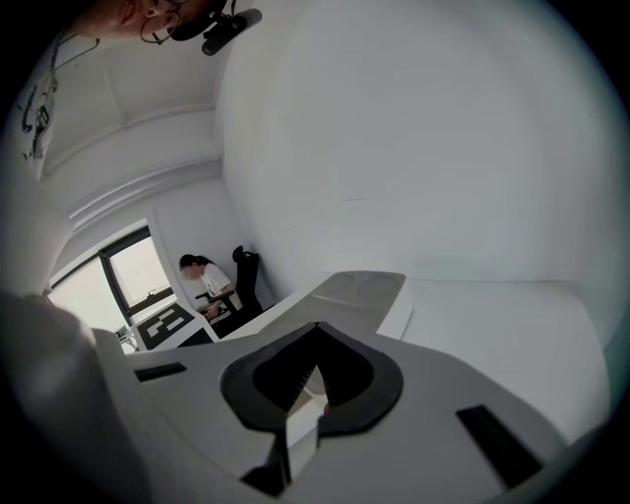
Query: Need depth of the spot at pixel (270, 221) from the camera.
Result: 3.1 feet.
Query: Depth estimate for the spot at pixel (220, 305), please.
Result: 4.0 feet.
Query: Along the viewing direction, how far away is the spot at pixel (260, 235)?
Result: 4.0 feet.
Query: between the spot at pixel (199, 197) and the spot at pixel (332, 265) which is further from camera
Result: The spot at pixel (199, 197).
